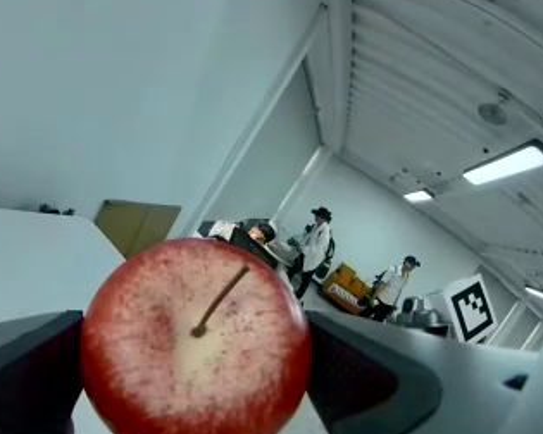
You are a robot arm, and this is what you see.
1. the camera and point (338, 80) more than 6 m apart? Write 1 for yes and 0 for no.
0
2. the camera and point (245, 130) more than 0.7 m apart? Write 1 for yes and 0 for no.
1
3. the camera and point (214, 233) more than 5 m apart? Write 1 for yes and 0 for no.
0
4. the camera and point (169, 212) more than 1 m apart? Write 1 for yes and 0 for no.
1
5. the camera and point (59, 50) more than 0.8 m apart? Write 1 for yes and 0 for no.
0
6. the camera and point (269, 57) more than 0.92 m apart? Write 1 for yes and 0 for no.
1
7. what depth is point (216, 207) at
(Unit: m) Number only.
2.49
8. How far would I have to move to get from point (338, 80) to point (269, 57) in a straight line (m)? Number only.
1.53
